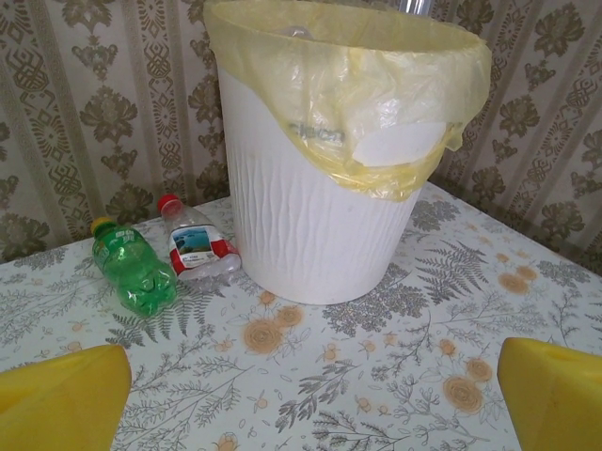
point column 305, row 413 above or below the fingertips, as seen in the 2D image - below
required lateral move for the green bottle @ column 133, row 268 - left
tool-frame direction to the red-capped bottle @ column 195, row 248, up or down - down
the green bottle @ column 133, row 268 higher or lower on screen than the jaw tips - higher
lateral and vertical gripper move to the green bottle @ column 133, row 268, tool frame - left 0.189 m; down 0.143 m
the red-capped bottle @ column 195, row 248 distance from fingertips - 0.390 m
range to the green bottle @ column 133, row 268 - 0.397 m
